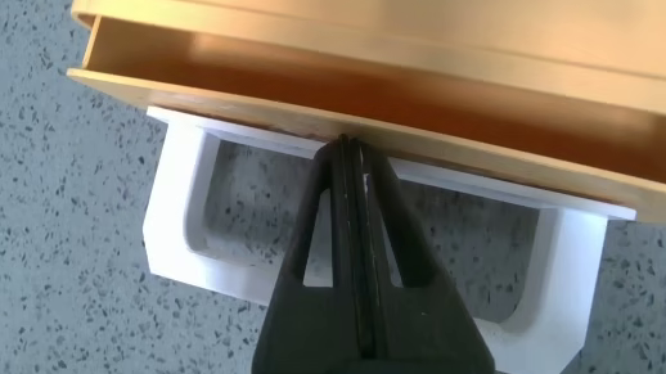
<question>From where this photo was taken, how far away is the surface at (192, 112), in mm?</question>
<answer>136</answer>
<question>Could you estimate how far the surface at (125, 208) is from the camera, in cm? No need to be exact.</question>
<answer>19</answer>
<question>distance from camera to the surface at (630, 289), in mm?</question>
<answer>166</answer>
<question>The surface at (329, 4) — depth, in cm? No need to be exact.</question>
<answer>11</answer>
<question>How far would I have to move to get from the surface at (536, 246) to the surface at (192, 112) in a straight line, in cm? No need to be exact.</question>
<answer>12</answer>
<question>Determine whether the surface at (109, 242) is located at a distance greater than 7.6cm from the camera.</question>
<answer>yes</answer>
